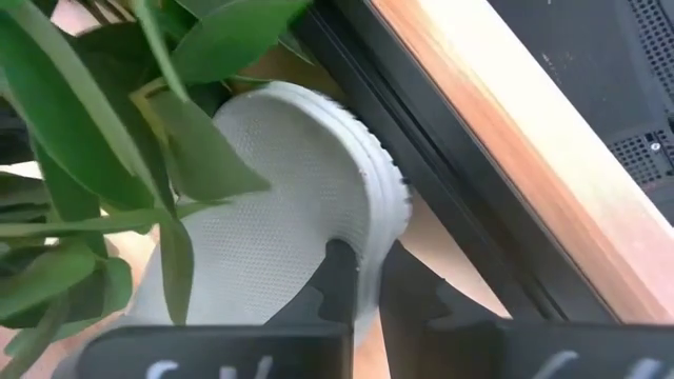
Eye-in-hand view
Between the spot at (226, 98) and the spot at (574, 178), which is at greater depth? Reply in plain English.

The spot at (226, 98), by depth.

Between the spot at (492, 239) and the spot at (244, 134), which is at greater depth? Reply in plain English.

The spot at (244, 134), by depth.

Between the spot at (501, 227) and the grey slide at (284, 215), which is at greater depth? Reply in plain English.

The grey slide at (284, 215), by depth.

